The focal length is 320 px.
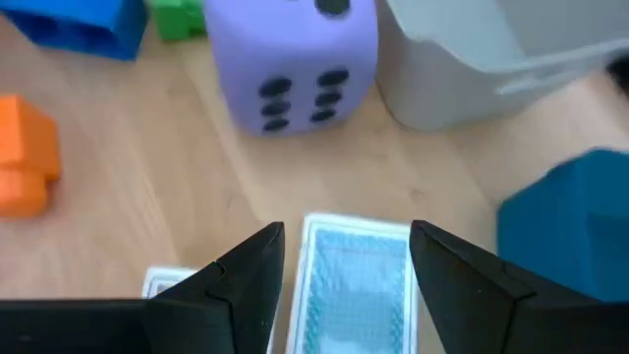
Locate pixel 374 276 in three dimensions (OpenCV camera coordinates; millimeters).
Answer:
(32, 53, 172)

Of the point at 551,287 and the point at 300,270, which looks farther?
the point at 300,270

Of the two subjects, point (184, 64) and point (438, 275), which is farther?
point (184, 64)

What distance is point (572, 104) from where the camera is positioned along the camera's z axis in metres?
0.247

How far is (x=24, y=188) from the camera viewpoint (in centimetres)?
16.0

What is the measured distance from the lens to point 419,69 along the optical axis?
165mm

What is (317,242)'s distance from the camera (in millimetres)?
174

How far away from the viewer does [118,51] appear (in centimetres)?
20.5

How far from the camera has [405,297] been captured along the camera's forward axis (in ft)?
0.561

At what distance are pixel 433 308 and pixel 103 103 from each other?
8.62 inches

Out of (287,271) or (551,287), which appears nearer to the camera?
(551,287)

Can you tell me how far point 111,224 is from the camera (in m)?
0.181

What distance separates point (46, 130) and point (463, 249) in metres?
0.221

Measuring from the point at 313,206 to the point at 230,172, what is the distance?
55 millimetres

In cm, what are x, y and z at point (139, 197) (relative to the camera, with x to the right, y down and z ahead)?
(-10.5, 1.1, 18.8)

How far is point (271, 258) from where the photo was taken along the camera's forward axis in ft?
0.278

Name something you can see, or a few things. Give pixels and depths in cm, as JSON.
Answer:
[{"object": "card", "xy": [356, 285], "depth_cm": 17.0}, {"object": "purple die", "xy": [293, 54], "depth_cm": 13.8}]

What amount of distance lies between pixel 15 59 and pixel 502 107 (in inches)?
12.41
